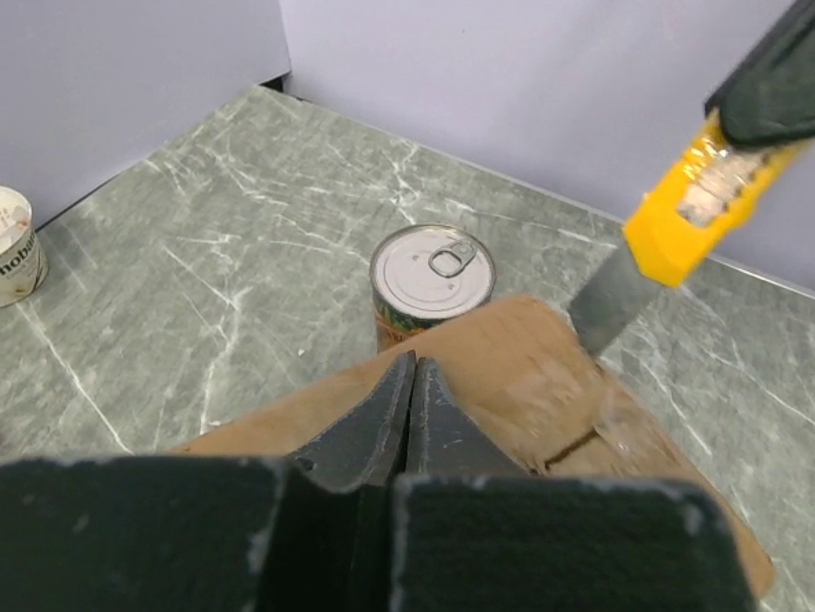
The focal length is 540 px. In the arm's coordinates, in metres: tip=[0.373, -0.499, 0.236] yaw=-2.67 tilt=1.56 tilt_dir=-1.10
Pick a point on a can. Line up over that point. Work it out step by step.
Can: pixel (432, 270)
Where the gripper would land: (412, 565)
Error right in the picture: about 0.005 m
Error up in the picture: about 0.139 m
Picture right, in the arm's axes = (cos(yaw), sin(yaw)) = (cos(-2.67), sin(-2.67)) = (-0.891, -0.454)
Picture up, in the arm's axes = (-sin(yaw), cos(yaw)) = (0.454, -0.891)
Move = error right * picture right + error up * picture up = 0.005 * (-0.891, -0.454) + 0.139 * (0.454, -0.891) = (0.059, -0.126) m
Goal = tip + move = (0.373, -0.499) + (0.059, -0.126) = (0.432, -0.625) m
Distance to move = sqrt(0.059^2 + (-0.126)^2) = 0.139 m
Lined up before the move (within 0.02 m)? 0.139 >= 0.02, so no
